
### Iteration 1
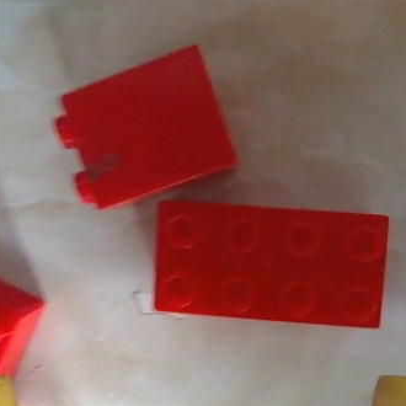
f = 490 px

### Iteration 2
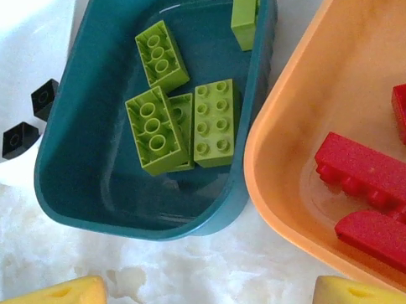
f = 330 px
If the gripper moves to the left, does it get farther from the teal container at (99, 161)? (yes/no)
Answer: no
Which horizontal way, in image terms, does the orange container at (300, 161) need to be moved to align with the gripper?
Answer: left
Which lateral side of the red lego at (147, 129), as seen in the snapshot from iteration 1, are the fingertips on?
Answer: right
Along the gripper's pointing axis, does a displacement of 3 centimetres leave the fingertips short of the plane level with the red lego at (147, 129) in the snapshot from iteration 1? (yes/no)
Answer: yes
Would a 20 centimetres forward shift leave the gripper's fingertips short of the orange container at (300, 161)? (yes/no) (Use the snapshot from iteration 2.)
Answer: no
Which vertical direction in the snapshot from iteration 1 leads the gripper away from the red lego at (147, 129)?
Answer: down
